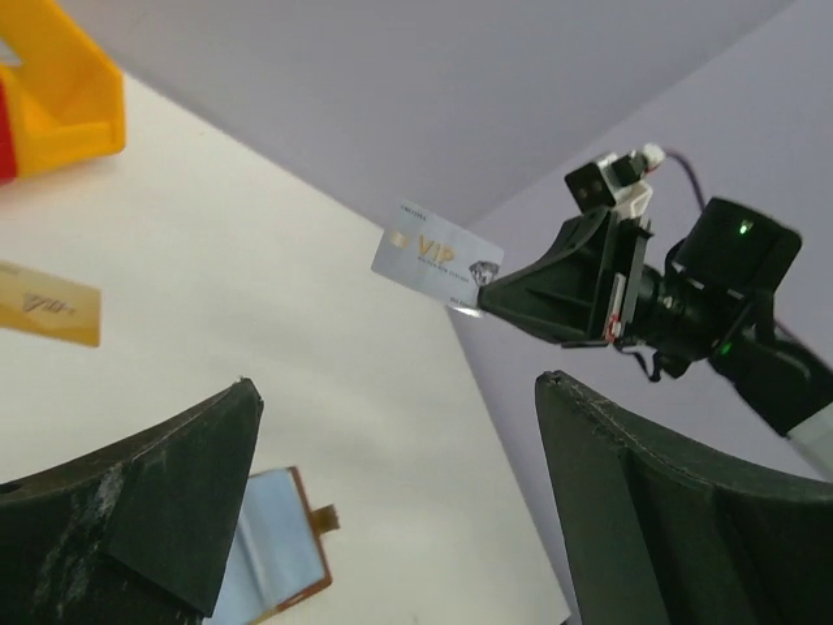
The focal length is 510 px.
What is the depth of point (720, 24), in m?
0.778
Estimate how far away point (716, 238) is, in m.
0.372
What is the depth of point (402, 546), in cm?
53.4
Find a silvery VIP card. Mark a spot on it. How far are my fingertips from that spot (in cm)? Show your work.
Where the fingertips would meet: pixel (397, 383), depth ≈ 14.9 cm
Silvery VIP card: pixel (426, 253), depth ≈ 32.3 cm
Forward = object depth - fingertip depth = 32.3 - 14.9 = 17.4 cm
Right of the fingertips ≈ 1.0 cm
Down from the fingertips ≈ -6.0 cm
Total distance = √(forward² + right² + down²) = √(17.4² + 1.0² + (-6.0)²) = 18.4 cm
